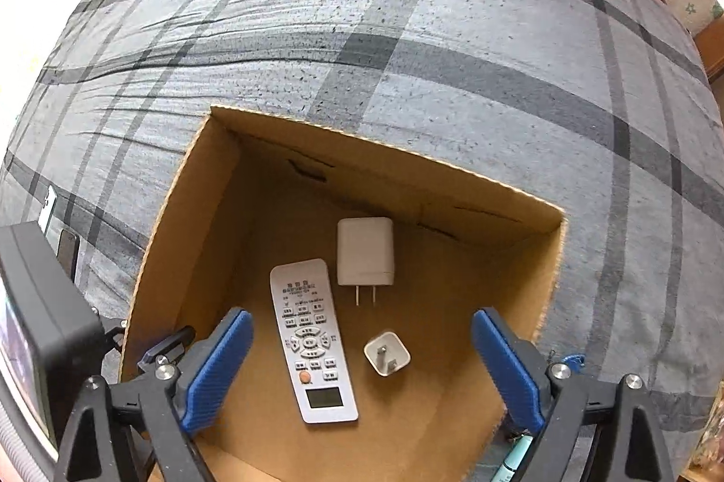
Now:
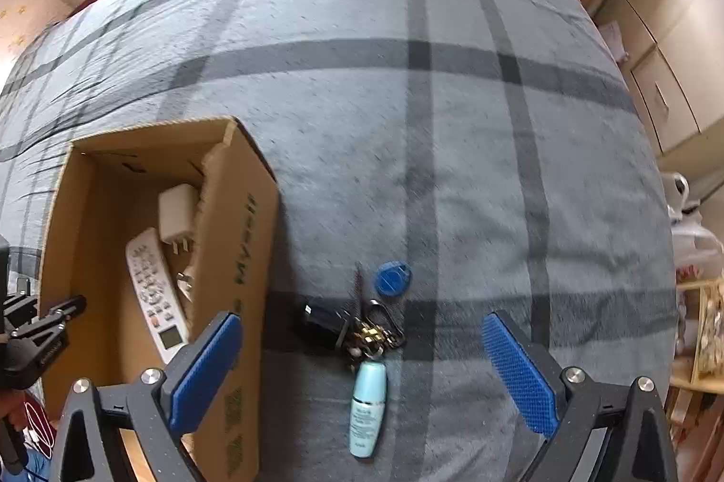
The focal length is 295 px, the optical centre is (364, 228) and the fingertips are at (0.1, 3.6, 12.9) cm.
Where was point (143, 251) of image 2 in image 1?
[304, 289]
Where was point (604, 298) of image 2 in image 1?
[678, 398]
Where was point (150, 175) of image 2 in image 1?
[328, 187]
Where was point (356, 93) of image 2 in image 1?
[575, 165]
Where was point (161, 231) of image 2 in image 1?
[342, 271]
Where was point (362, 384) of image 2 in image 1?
[515, 452]
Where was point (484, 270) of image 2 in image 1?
[627, 368]
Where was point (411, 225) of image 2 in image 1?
[595, 321]
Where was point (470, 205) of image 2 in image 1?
[635, 311]
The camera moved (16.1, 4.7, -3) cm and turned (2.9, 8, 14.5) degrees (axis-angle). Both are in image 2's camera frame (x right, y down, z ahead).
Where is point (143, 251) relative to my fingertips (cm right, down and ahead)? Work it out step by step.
Same point in image 1: (304, 289)
Lens distortion: too large to triangulate
Estimated depth ≈ 23.3 cm
Right of the camera ≈ -22.0 cm
Down from the camera ≈ 2.3 cm
From the fingertips = (right, down, depth) − fingertips = (-22.0, 2.3, 23.3) − (0.1, 3.6, 12.9) = (-22.1, -1.3, 10.4) cm
Between the fingers? no
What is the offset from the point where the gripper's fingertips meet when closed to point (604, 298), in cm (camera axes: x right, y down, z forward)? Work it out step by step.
Same point in image 1: (678, 398)
Lens distortion: too large to triangulate
Estimated depth ≈ 22.3 cm
Right of the camera ≈ 24.9 cm
Down from the camera ≈ 7.2 cm
From the fingertips = (right, down, depth) − fingertips = (24.9, 7.2, 22.3) − (0.1, 3.6, 12.9) = (24.8, 3.6, 9.4) cm
Between the fingers? no
